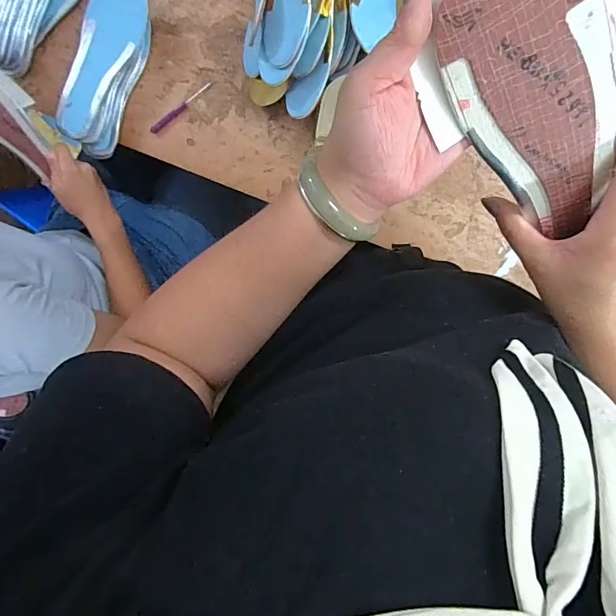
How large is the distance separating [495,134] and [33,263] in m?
0.601

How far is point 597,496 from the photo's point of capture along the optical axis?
0.546 feet

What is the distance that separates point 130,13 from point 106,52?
0.070 metres

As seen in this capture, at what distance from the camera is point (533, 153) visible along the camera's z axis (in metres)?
0.243

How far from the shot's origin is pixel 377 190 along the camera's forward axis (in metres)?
0.255

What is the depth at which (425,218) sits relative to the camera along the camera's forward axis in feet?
2.088

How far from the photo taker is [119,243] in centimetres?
70.7

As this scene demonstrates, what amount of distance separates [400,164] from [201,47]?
0.573m

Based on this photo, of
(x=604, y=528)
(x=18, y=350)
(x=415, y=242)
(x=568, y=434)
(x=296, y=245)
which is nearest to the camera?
(x=604, y=528)

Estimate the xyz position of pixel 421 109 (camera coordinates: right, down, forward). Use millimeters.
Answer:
(67, -119, 234)

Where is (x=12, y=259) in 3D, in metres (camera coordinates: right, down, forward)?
(-0.380, -0.073, 0.576)

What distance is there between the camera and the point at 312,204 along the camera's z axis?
0.269 m

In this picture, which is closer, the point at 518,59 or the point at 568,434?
the point at 568,434

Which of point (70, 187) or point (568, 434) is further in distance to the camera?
point (70, 187)

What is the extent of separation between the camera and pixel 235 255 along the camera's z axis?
0.302 metres

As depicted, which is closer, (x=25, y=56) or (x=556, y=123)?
(x=556, y=123)

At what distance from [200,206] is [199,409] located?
2.187 feet

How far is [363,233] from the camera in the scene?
0.956 ft

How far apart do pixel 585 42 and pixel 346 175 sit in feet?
0.470

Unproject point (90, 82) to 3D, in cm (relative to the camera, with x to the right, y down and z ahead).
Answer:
(-33.8, -36.0, 64.5)

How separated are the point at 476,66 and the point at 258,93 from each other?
487 millimetres

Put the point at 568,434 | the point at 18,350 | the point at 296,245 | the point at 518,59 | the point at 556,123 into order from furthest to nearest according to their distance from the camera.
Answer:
1. the point at 18,350
2. the point at 296,245
3. the point at 556,123
4. the point at 518,59
5. the point at 568,434

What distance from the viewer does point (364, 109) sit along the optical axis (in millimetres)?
217
